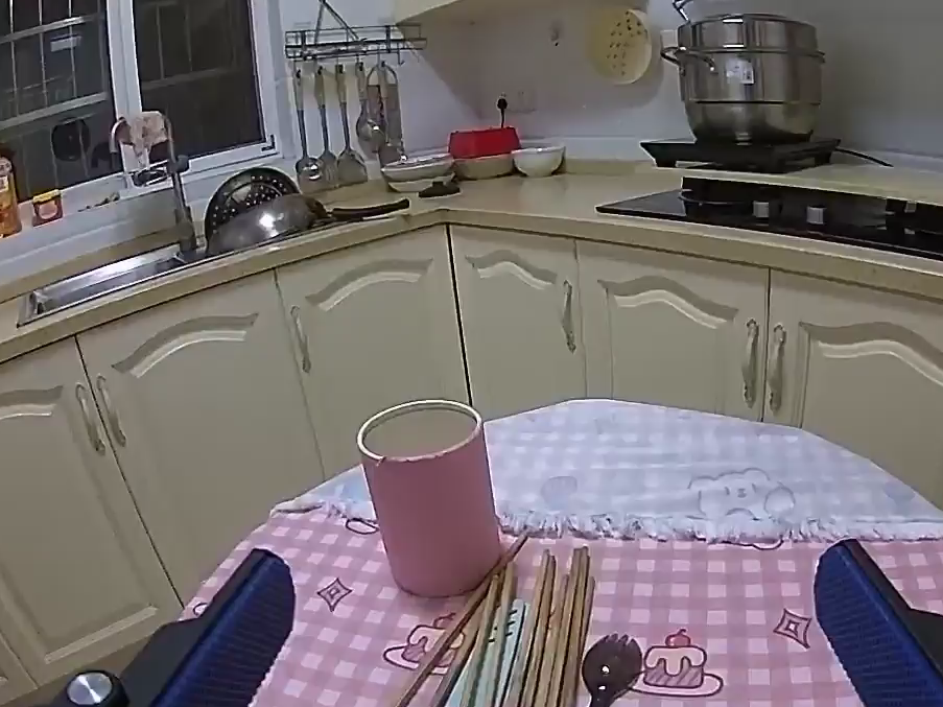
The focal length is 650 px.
width across the pink cup at (455, 561): 7.4 centimeters
max dimension of the pink cup at (455, 561): 13.4 centimeters
viewer distance to the pink cup at (455, 561): 40.0 centimeters
